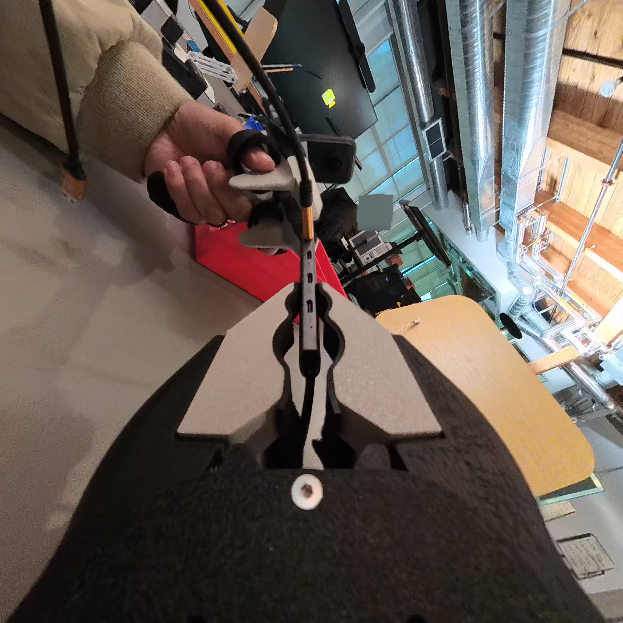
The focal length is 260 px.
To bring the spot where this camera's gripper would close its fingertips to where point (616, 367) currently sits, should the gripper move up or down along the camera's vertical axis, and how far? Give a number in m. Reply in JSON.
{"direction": "down", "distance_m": 0.717}

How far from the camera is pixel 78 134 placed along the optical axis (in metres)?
0.22

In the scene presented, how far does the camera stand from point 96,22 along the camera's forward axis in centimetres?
18.6

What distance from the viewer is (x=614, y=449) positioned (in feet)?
14.58

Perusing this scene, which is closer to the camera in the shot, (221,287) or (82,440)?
(82,440)

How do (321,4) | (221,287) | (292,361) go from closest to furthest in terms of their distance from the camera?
1. (221,287)
2. (292,361)
3. (321,4)

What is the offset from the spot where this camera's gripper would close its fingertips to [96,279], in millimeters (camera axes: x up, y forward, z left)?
(10, 57, 171)

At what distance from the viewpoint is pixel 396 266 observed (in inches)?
92.40

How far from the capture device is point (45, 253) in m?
0.18

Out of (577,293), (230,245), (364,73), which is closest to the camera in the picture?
(230,245)

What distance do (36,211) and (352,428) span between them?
0.889 feet

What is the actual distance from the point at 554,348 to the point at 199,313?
5.78 m

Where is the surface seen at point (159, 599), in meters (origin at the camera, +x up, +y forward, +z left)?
(-0.042, 0.038, 0.022)

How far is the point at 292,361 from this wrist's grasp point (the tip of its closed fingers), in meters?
0.28

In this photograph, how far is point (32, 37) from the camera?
172mm

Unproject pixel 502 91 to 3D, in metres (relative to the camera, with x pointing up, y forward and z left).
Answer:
(2.851, 3.390, -2.476)

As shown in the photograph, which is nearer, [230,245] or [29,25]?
[29,25]

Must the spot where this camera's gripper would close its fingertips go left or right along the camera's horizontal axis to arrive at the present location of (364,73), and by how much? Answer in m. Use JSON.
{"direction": "right", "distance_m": 0.643}

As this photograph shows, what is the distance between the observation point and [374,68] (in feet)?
14.52

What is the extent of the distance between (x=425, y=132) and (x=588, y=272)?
3.49m

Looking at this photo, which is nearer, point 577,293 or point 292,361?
point 292,361

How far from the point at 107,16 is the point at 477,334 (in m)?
0.62

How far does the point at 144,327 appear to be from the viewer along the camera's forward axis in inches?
8.76

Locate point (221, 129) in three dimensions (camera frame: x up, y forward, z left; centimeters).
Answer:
(14.9, 21.4, 7.4)

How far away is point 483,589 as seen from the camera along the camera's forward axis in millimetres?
39

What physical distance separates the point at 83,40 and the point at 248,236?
170 mm

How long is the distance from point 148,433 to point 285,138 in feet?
0.70
